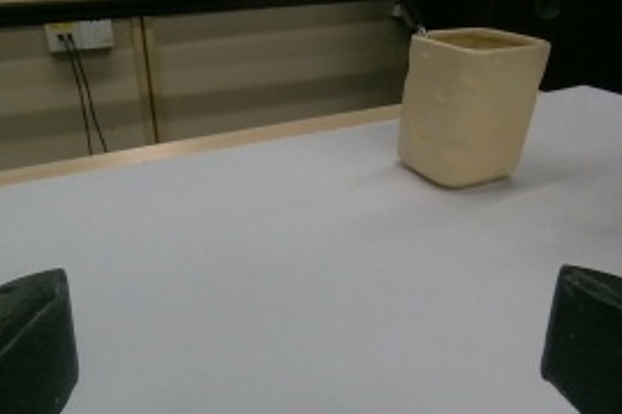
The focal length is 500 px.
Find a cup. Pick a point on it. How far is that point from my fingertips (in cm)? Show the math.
Where the fingertips would meet: at (302, 288), depth ≈ 11.4 cm
Cup: at (472, 107), depth ≈ 36.4 cm
Ahead = object depth - fingertip depth = 36.4 - 11.4 = 25.0 cm
Right of the fingertips ≈ 14.6 cm
Down from the fingertips ≈ -11.5 cm
Distance = √(ahead² + right² + down²) = √(25.0² + 14.6² + (-11.5)²) = 31.2 cm
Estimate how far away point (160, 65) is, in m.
1.493
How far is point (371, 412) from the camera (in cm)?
22.4
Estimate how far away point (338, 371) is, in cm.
24.5
